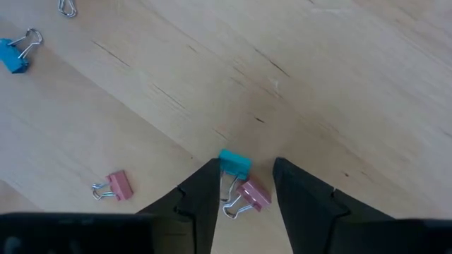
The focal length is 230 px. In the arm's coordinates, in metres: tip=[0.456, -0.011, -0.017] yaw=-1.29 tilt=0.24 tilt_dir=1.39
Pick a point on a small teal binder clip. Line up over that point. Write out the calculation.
Small teal binder clip: at (13, 57)
Where the gripper would land: (249, 169)
Gap right in the image ≈ -0.100 m
Gap up in the image ≈ 0.052 m
Image right, in the arm's axes = (cos(yaw), sin(yaw)) = (cos(-1.29), sin(-1.29)) = (0.277, -0.961)
Image up, in the arm's axes = (-sin(yaw), cos(yaw)) = (0.961, 0.277)
Move = gap right * image right + gap up * image up = -0.100 * (0.277, -0.961) + 0.052 * (0.961, 0.277) = (0.022, 0.111) m
Goal = tip + move = (0.456, -0.011) + (0.022, 0.111) = (0.478, 0.100) m
Distance to move = sqrt(0.022^2 + 0.111^2) = 0.113 m
Lined up to begin with (within 0.02 m)? 0.113 >= 0.02, so no
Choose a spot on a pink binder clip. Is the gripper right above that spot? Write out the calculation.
Pink binder clip: at (121, 191)
Where the gripper would land: (249, 169)
Gap right in the image ≈ -0.057 m
Gap up in the image ≈ -0.009 m
Image right, in the arm's axes = (cos(yaw), sin(yaw)) = (cos(-1.29), sin(-1.29)) = (0.277, -0.961)
Image up, in the arm's axes = (-sin(yaw), cos(yaw)) = (0.961, 0.277)
Move = gap right * image right + gap up * image up = -0.057 * (0.277, -0.961) + (-0.009) * (0.961, 0.277) = (-0.024, 0.052) m
Goal = tip + move = (0.456, -0.011) + (-0.024, 0.052) = (0.432, 0.041) m
Distance to move = sqrt((-0.024)^2 + 0.052^2) = 0.057 m
Lined up (within 0.02 m)? 0.057 >= 0.02, so no
